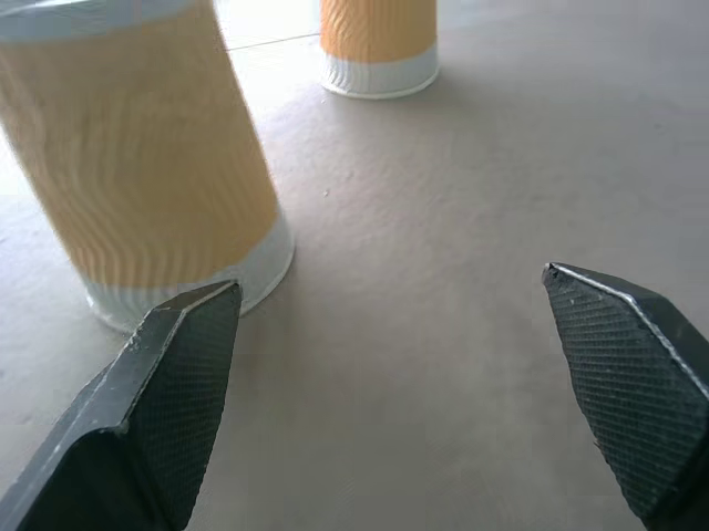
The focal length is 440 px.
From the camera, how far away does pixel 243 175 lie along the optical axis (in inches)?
4.86

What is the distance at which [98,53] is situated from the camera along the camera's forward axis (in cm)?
8.6

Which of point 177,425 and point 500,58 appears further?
point 500,58

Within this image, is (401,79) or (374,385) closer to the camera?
(374,385)

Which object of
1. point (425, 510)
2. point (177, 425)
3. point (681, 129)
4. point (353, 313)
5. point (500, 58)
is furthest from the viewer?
point (500, 58)

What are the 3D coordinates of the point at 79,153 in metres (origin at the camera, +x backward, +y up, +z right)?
(-0.094, 0.025, -0.060)

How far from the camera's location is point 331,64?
0.760 feet

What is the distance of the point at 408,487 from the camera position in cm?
9.4

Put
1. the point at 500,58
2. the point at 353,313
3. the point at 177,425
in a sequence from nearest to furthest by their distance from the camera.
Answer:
the point at 177,425
the point at 353,313
the point at 500,58

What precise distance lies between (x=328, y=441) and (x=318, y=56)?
9.81 inches

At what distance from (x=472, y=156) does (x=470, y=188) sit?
24 mm

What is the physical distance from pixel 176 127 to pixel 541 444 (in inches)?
4.39

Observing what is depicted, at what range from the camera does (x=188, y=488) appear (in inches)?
2.72

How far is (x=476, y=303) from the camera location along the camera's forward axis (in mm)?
132

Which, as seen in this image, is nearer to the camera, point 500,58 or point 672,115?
point 672,115

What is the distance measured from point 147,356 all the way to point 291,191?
11.9 centimetres

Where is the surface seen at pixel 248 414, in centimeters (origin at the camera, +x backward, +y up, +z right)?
(-10.4, -3.5, -2.5)

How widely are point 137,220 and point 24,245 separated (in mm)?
85

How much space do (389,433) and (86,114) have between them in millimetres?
97

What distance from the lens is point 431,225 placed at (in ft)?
0.523

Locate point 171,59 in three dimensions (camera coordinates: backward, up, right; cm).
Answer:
(-9.5, 4.6, -4.1)

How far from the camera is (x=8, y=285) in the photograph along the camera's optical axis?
0.144m

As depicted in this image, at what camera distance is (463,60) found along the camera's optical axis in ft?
0.880
